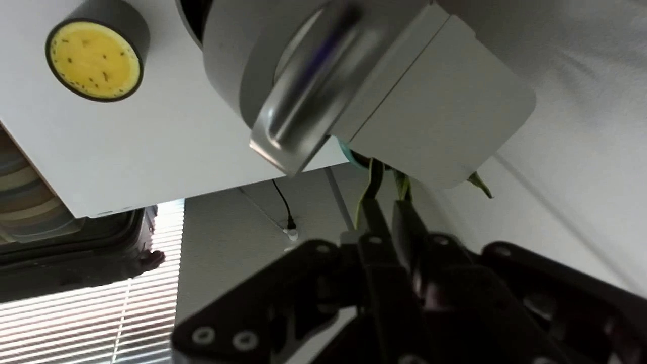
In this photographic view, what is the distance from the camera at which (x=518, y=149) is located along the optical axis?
0.678 meters

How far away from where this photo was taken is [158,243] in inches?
44.72

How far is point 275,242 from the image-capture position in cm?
108.3

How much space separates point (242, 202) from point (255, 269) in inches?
9.89

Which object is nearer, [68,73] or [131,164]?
[68,73]

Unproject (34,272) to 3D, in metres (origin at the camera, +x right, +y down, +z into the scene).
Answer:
(-0.743, 0.228, 0.956)

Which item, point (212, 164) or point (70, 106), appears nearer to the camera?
point (70, 106)

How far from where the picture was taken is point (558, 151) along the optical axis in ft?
1.931

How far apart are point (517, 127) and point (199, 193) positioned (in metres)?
0.525

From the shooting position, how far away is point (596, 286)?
0.341 feet

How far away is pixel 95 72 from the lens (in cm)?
40.1

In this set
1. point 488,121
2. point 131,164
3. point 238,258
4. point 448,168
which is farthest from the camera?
point 238,258

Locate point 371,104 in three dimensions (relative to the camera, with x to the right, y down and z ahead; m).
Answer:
(0.033, -0.054, 0.252)

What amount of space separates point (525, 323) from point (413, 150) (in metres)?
0.220

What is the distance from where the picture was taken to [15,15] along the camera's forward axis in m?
0.433

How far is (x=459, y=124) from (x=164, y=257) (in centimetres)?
103.4

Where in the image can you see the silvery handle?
(308,96)

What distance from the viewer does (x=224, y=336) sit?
8.3 cm
